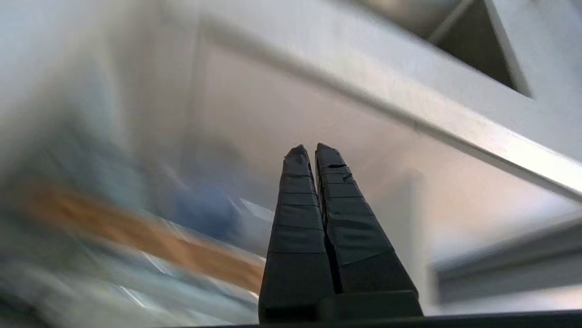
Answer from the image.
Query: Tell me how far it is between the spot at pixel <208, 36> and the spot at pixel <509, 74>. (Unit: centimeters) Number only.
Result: 47.6
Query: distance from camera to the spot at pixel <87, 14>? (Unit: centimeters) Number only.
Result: 24.3
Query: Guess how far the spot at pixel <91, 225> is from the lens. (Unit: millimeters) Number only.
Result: 412
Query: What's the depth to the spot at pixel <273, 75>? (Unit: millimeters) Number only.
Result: 370
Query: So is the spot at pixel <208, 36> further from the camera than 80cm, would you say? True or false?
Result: false
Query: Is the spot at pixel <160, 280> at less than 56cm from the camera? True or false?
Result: true
